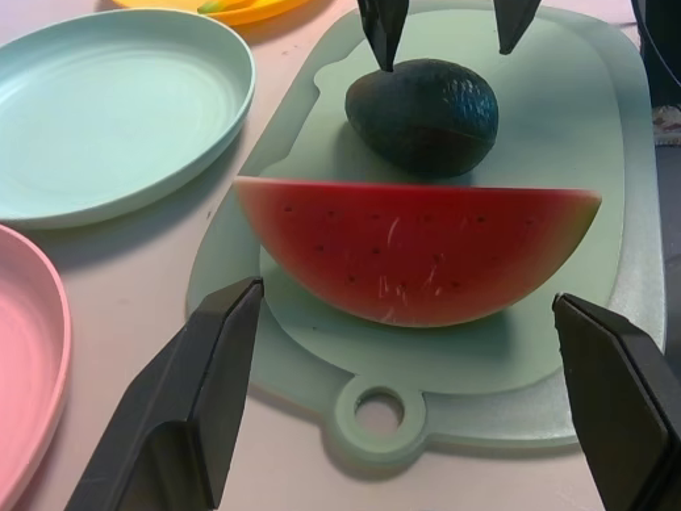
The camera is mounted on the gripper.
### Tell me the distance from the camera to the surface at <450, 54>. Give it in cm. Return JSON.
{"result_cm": 35.9}

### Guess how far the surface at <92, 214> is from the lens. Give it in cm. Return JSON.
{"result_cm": 26.5}

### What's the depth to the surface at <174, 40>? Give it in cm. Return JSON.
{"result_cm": 37.6}

